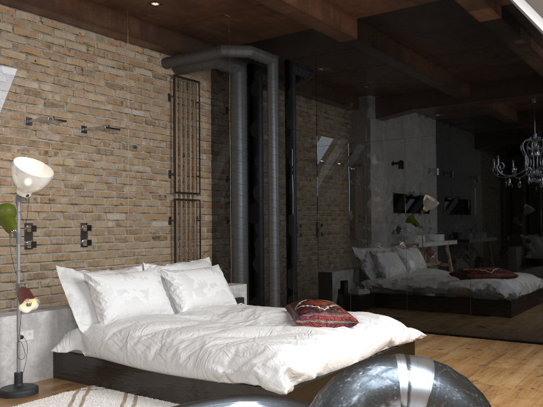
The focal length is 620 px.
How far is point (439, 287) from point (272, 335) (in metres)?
2.68

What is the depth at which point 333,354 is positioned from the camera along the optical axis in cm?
382

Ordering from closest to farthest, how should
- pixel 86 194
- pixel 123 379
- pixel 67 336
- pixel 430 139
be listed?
pixel 123 379
pixel 67 336
pixel 86 194
pixel 430 139

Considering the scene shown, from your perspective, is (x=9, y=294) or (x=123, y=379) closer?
(x=123, y=379)

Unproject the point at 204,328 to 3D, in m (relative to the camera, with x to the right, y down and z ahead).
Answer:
(-0.45, 0.85, 4.19)

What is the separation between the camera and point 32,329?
4425mm

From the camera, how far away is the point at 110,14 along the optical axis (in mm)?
5353

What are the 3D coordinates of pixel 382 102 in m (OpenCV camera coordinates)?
(1.19, -1.08, 6.57)

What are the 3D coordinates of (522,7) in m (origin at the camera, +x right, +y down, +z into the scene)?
(1.92, -1.50, 4.71)

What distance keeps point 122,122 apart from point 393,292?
322 cm

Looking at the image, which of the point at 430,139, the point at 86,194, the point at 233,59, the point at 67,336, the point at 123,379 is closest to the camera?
the point at 123,379

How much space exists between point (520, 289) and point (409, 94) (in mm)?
2239

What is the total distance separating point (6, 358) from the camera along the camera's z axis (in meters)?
4.26

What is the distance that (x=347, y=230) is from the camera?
22.2ft

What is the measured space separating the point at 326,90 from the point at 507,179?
226 cm

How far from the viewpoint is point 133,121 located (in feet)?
18.1

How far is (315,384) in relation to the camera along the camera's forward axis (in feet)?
11.8

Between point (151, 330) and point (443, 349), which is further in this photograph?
point (443, 349)

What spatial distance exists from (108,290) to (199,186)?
1.93 metres

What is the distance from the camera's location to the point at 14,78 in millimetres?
4598

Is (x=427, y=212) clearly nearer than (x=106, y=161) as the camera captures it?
No

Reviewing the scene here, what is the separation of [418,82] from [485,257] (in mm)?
1895

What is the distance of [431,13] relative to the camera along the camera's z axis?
247 inches
